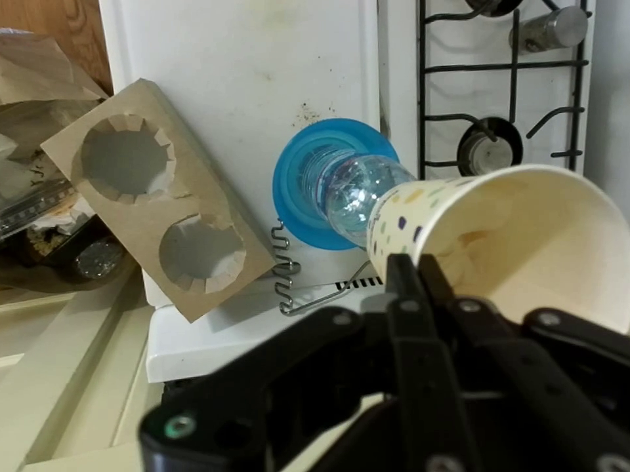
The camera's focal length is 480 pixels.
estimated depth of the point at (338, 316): 12.0 cm
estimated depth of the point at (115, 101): 43.0 cm
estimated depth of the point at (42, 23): 127.7 cm
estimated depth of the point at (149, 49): 49.2 cm
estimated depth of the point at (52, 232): 70.4 cm
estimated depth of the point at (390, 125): 60.3 cm
